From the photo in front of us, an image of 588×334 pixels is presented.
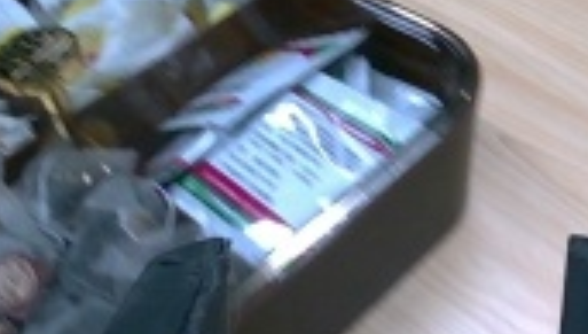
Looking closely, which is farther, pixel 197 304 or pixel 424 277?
pixel 424 277

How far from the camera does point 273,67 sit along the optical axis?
12.56 inches

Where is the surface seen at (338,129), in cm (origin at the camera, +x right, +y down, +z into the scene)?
(1.7, -1.4, 28.3)

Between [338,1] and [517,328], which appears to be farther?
[338,1]

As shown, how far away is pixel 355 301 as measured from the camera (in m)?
0.273

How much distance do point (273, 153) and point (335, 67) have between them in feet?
0.183

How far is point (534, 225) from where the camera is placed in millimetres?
306

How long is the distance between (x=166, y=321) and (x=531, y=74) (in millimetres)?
326

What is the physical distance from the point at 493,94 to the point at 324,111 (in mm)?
114

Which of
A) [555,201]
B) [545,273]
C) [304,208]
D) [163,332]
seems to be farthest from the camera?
[555,201]

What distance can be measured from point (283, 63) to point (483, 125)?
0.101 m

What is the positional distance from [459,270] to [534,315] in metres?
0.035

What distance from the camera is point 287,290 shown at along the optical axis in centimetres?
23.1

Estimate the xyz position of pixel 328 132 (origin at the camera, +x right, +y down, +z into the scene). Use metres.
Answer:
(0.013, -0.012, 0.283)

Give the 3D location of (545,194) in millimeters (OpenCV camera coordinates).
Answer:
(108, 12, 317)

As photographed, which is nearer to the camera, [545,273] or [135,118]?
[545,273]

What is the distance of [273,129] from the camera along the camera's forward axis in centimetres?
28.6

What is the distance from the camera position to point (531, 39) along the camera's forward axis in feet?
1.275

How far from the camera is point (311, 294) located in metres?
0.244

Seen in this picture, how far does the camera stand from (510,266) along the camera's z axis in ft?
0.962

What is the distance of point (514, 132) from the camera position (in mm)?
345

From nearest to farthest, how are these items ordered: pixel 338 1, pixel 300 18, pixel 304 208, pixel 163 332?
pixel 163 332 < pixel 304 208 < pixel 338 1 < pixel 300 18

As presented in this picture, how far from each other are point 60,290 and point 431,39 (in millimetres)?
170
